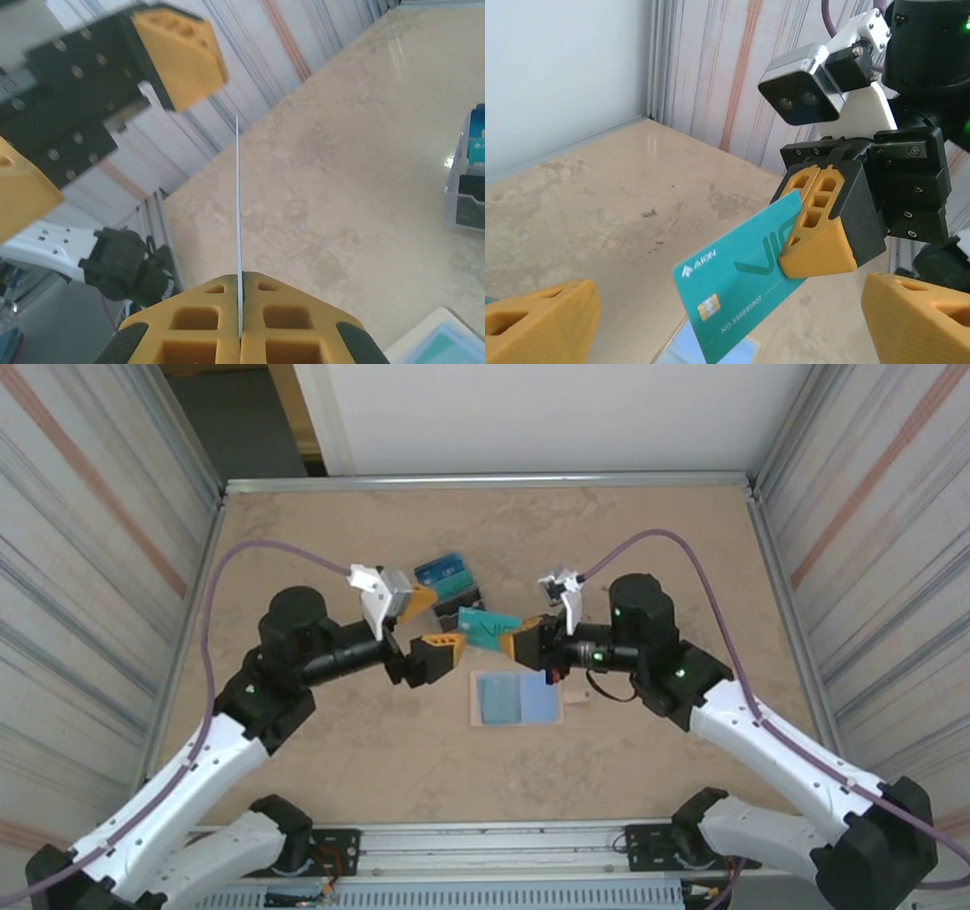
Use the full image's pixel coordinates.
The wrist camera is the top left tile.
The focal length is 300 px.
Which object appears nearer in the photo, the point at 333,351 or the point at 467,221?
the point at 333,351

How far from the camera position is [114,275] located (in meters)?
0.404

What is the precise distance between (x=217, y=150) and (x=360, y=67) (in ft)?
1.258

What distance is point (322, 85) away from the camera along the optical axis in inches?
25.66

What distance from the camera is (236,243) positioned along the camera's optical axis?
19.36 inches

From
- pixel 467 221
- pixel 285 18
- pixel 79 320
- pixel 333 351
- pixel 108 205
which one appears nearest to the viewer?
pixel 333 351

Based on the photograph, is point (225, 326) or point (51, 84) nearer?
point (225, 326)

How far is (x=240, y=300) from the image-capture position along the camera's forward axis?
0.231ft

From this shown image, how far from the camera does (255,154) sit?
623 mm

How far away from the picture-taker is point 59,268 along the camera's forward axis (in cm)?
40.1

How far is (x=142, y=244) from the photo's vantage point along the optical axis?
0.452 metres

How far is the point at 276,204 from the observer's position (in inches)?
19.53

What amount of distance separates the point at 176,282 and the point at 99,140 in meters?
0.379

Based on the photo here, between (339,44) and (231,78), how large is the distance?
29.8 centimetres

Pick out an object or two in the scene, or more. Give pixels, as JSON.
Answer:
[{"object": "card", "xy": [238, 190]}]

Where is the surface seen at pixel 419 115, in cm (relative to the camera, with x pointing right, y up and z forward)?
(27.0, 9.7, 44.7)

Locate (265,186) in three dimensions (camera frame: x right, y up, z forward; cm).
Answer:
(4.5, -1.2, 54.1)

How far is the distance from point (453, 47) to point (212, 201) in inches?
19.92
